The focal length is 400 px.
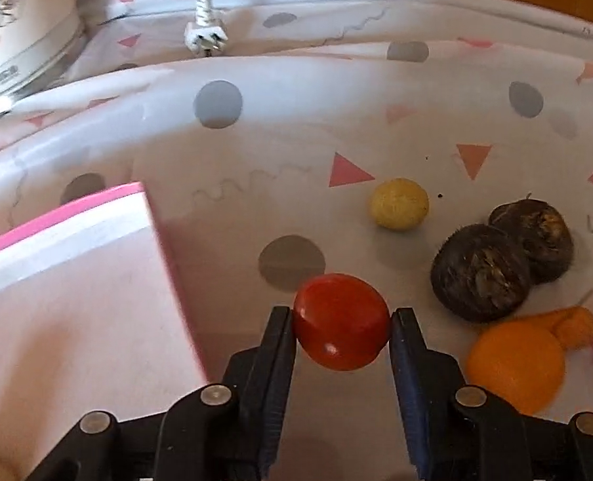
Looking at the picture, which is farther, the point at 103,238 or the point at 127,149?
the point at 127,149

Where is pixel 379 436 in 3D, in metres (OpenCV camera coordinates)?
(0.031, 0.078, 0.143)

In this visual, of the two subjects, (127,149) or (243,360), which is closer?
(243,360)

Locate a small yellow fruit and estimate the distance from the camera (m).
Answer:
(398, 204), 0.186 m

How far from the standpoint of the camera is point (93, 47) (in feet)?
1.031

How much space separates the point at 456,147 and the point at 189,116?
0.167m

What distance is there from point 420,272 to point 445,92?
140 millimetres

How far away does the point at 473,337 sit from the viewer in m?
0.164

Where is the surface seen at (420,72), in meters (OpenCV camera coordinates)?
(0.083, -0.114, 0.247)

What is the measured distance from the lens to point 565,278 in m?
0.180

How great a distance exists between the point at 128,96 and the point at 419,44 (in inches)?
7.83

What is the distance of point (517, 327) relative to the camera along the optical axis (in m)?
0.135

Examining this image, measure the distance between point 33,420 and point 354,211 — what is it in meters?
0.191

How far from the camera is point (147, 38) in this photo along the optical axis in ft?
1.019

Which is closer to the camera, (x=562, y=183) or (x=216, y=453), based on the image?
(x=216, y=453)

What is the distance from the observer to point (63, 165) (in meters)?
0.227

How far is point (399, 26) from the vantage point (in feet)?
0.962

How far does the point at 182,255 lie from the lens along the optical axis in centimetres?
18.9

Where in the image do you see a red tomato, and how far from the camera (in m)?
[344,337], 0.105 m
